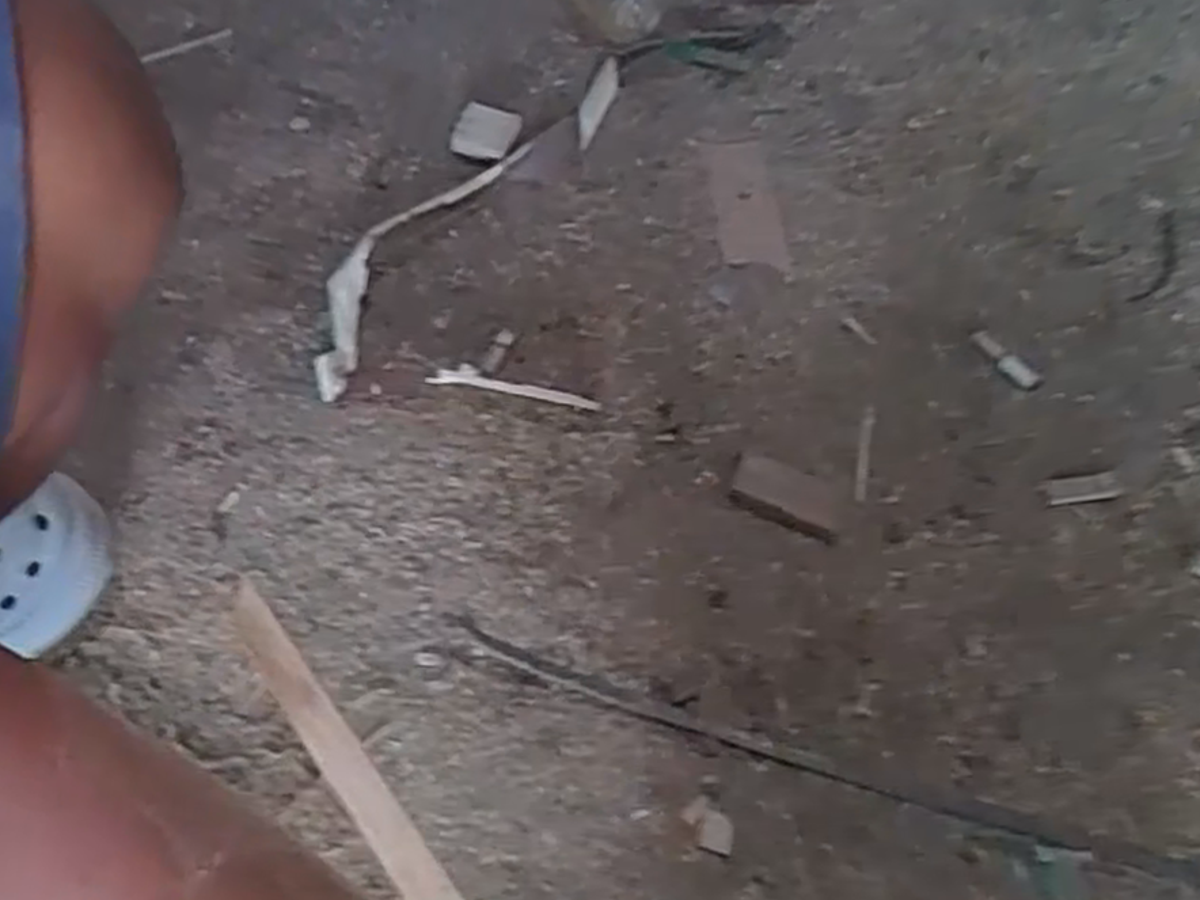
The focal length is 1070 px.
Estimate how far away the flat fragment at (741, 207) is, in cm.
74.8
